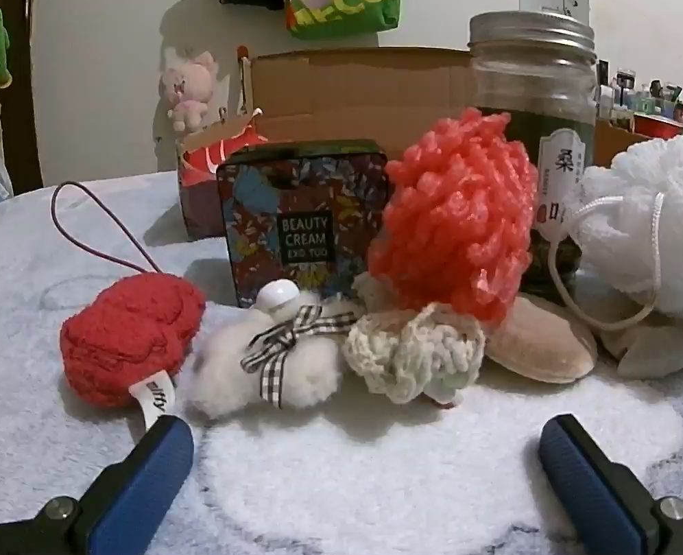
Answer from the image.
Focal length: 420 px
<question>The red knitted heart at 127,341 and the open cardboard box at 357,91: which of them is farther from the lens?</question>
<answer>the open cardboard box</answer>
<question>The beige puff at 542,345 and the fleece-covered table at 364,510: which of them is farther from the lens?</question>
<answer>the beige puff</answer>
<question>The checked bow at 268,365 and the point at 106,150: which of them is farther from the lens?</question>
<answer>the point at 106,150</answer>
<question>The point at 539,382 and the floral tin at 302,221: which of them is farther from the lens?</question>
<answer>the floral tin at 302,221</answer>
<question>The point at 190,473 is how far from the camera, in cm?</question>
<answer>9.9 cm</answer>
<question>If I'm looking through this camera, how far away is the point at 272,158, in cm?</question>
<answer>16.0 cm</answer>
